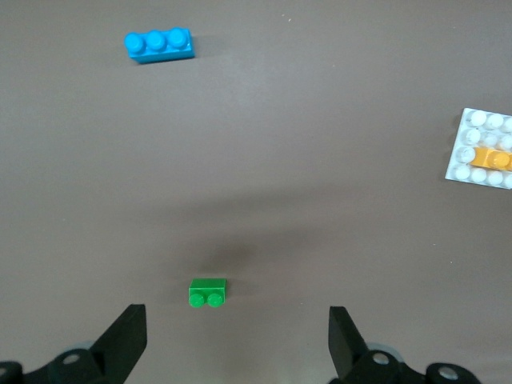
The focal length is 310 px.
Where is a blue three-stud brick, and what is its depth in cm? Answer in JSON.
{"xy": [155, 46], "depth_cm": 44.9}
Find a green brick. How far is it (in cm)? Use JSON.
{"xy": [209, 291], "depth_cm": 54.1}
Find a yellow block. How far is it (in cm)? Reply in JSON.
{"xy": [488, 158], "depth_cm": 51.4}
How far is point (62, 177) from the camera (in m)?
0.526
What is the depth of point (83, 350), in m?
0.116
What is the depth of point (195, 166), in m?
0.534
